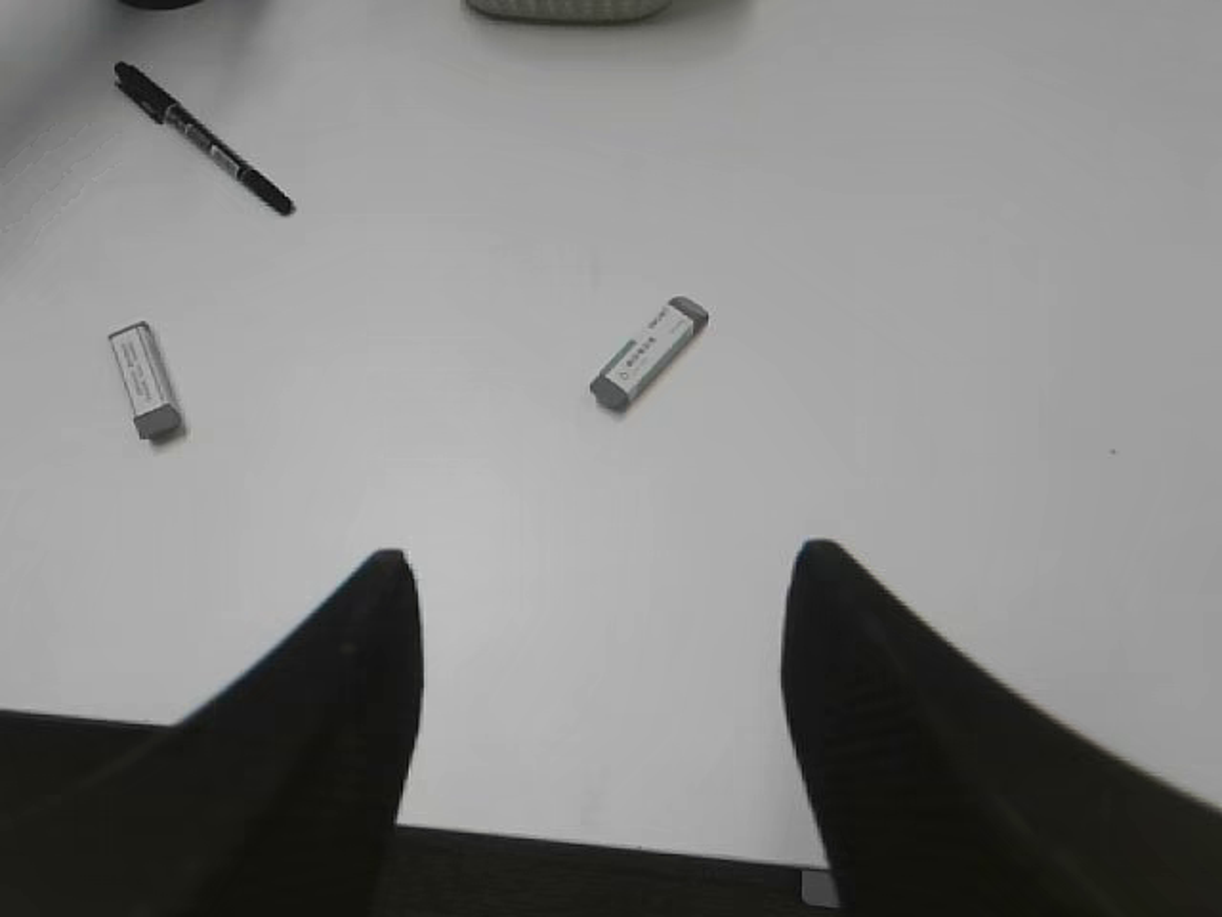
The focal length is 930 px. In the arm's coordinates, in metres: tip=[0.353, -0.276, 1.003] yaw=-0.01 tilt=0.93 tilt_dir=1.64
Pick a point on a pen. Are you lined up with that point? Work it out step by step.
Pen: at (201, 140)
Spot straight below the gripper: (660, 811)
Error right in the picture ≈ -0.210 m
Error up in the picture ≈ 0.306 m
Picture right, in the arm's axes = (cos(yaw), sin(yaw)) = (cos(-0.01), sin(-0.01)) = (1.000, -0.010)
Picture up, in the arm's axes = (-sin(yaw), cos(yaw)) = (0.010, 1.000)
Move = error right · picture right + error up · picture up = -0.210 · (1.000, -0.010) + 0.306 · (0.010, 1.000) = (-0.207, 0.308) m
Target = tip + move = (0.353, -0.276) + (-0.207, 0.308) = (0.146, 0.032) m
Distance to move = √((-0.207)² + 0.308²) = 0.371 m
Lined up (within 0.02 m)? 0.371 ≥ 0.02, so no
